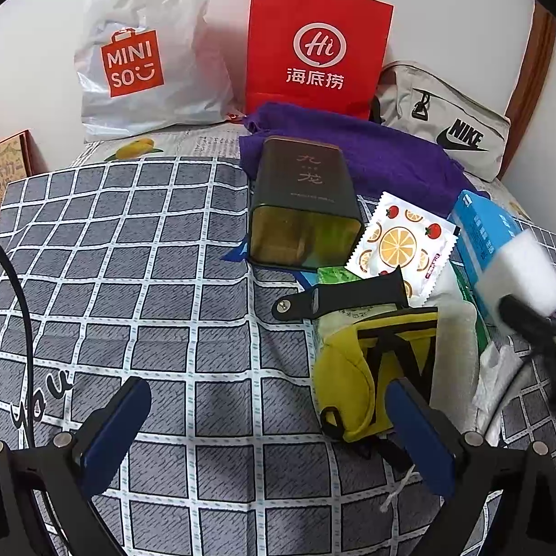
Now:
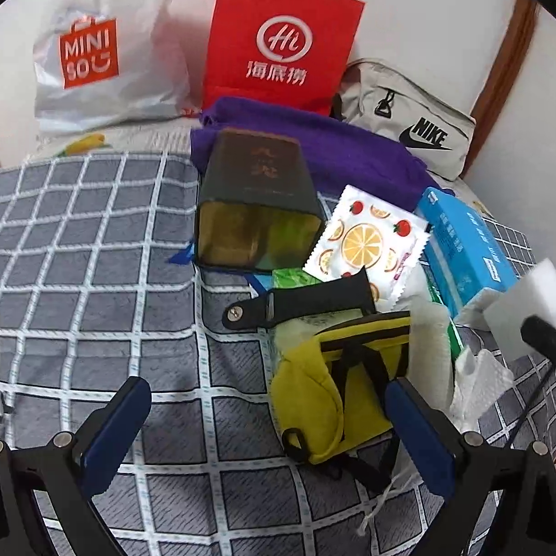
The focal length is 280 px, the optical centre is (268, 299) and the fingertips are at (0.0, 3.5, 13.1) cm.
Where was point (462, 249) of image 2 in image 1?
[493, 250]
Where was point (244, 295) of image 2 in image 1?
[291, 290]
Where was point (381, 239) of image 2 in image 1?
[414, 241]
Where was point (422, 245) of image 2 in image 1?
[451, 246]
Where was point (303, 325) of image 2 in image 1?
[343, 317]
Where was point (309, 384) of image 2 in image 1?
[346, 367]
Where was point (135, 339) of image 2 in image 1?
[193, 326]
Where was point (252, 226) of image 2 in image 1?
[299, 228]
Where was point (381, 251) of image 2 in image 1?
[415, 252]
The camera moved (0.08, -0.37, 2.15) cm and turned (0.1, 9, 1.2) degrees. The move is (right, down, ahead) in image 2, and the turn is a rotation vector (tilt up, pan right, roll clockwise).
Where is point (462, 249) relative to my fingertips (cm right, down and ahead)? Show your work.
In image 1: (493, 250)
Lens distortion: too large to triangulate
Depth by eye ~ 21.2 cm
Right of the camera ~ 18.0 cm
Down from the camera ~ -4.7 cm
Offset = (right, down, depth) - fingertips = (18.0, -4.7, 21.2) - (0.0, 3.5, 13.1) = (18.0, -8.2, 8.1) cm
Would the fingertips close on that exact spot? no
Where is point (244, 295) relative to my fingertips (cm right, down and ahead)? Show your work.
In image 1: (291, 290)
Lens distortion: small
Corrected for the turn = (291, 290) rotated by (-0.1, -9, -1.2) degrees = (247, 290)
Parallax in y = 290 - 295 = -5 px, too small to triangulate
Depth by eye ~ 19.4 cm
Right of the camera = (x - centre x) * depth / focal length = (244 - 268) * 19.4 / 280 = -1.7 cm
Down from the camera = (y - centre y) * depth / focal length = (295 - 299) * 19.4 / 280 = -0.3 cm
Offset = (right, down, depth) - fingertips = (-1.7, -0.3, 19.4) - (0.0, 3.5, 13.1) = (-1.7, -3.8, 6.3) cm
Would the fingertips close on that exact spot? no
